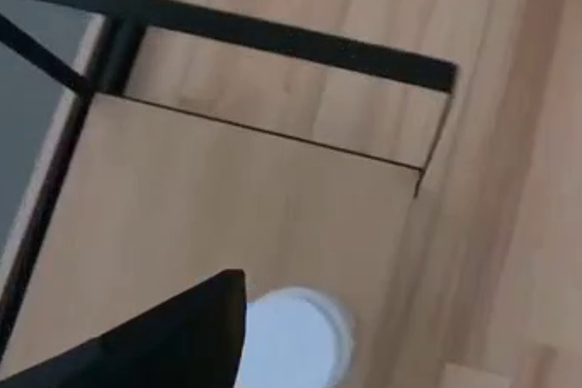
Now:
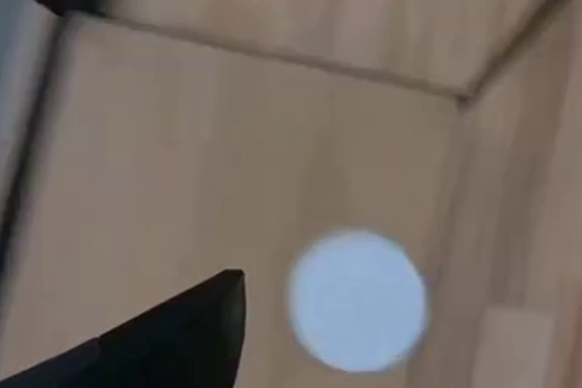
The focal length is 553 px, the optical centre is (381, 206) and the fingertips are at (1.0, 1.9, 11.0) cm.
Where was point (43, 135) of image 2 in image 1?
[68, 175]
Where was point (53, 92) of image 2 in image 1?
[77, 148]
